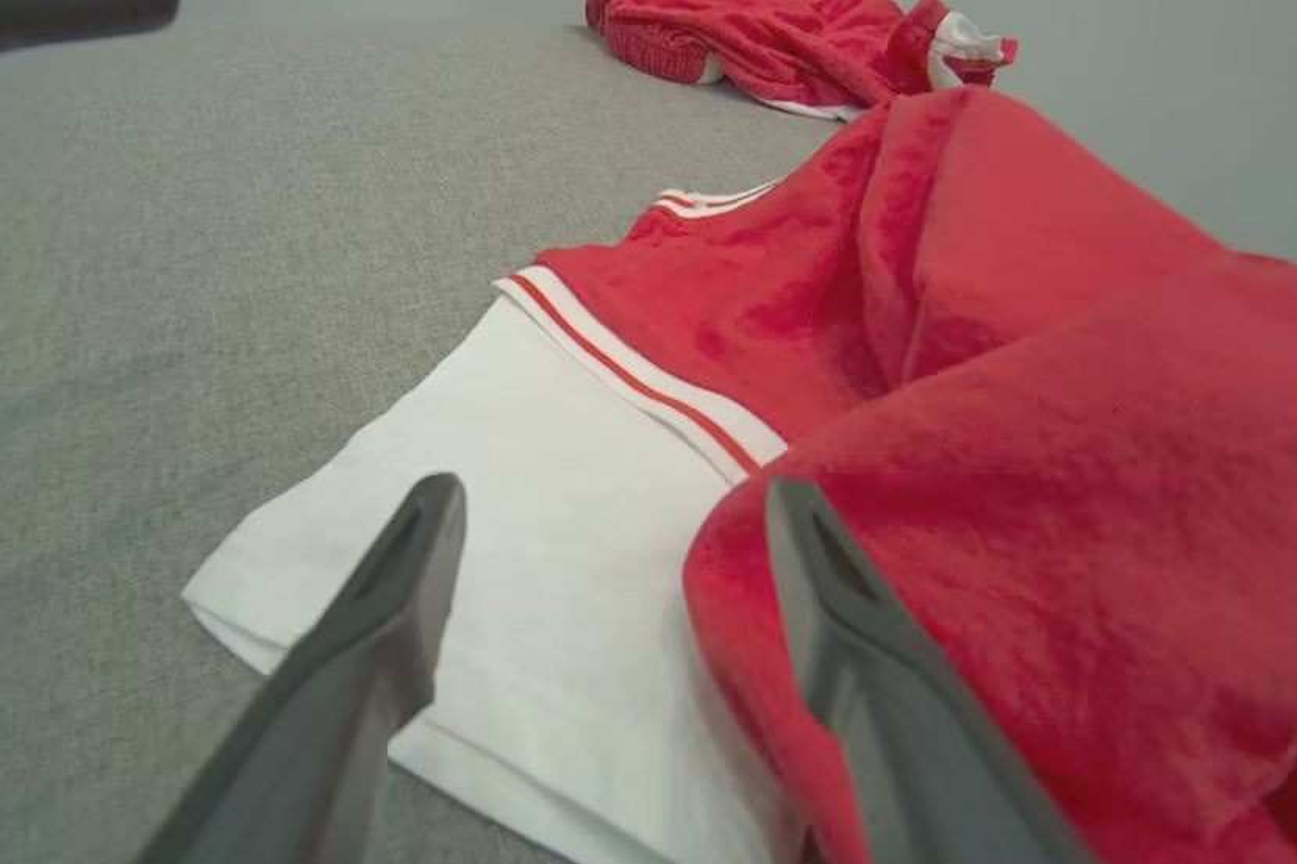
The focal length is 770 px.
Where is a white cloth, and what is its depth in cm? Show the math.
Location: (558, 580)
Endpoints: (449, 794), (724, 452)
Size in the image = √((724 - 449)² + (794 - 452)²) = 439 px
Real size ≈ 10.4 cm
Depth = focal length × real size / size in the image = 770 × 10.4 / 439 = 18.2 cm
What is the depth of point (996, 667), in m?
0.116
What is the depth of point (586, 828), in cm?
14.3
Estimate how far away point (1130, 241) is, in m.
0.154
